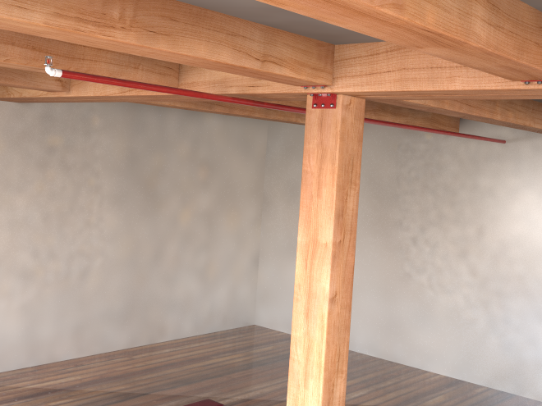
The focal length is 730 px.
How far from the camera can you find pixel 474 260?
368 inches

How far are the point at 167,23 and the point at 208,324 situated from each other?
7763 mm

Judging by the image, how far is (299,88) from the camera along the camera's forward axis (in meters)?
4.90

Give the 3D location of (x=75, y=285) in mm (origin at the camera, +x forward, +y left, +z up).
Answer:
(8935, 2418, -1013)

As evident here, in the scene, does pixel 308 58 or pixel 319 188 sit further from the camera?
pixel 319 188

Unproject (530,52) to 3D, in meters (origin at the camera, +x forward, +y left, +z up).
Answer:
(3.37, -1.19, 0.70)

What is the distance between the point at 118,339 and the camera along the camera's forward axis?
9.56 m

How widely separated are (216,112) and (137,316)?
3167 mm

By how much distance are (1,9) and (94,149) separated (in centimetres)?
617

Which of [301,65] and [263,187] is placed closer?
[301,65]

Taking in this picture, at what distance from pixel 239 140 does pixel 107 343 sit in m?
3.59

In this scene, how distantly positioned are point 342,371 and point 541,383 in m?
4.73

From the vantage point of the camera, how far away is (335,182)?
4850 millimetres

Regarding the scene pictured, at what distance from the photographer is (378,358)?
1024 centimetres

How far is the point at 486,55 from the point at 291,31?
146 cm

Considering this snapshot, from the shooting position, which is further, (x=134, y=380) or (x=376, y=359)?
(x=376, y=359)

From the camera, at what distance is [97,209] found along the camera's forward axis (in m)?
9.08

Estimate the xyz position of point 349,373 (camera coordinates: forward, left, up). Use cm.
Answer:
(937, -98, -215)

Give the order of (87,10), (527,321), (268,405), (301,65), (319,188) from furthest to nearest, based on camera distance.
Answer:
(527,321) → (268,405) → (319,188) → (301,65) → (87,10)

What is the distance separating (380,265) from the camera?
10.2 metres

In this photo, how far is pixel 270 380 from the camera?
8.82 metres

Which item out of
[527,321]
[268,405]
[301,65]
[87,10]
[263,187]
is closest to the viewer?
[87,10]

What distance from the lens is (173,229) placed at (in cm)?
1014
